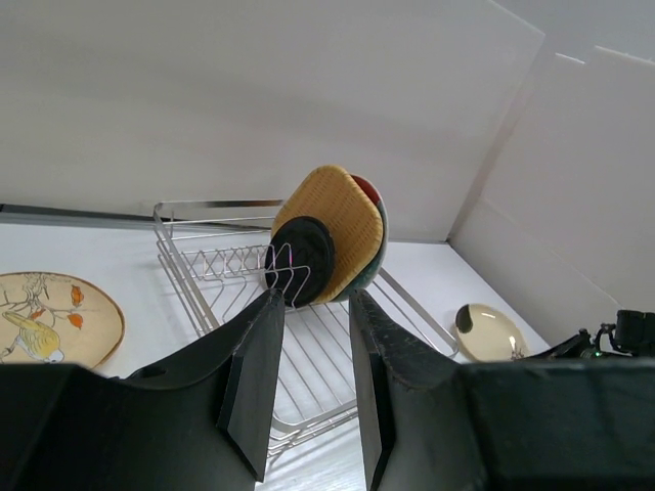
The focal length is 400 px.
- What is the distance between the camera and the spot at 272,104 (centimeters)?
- 71.5 centimeters
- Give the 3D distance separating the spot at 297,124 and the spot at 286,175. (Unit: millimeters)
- 106 millimeters
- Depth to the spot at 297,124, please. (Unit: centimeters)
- 75.7 centimeters
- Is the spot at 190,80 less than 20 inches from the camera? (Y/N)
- N
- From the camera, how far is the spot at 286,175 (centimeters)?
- 81.2 centimeters
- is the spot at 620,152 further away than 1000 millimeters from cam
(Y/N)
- N
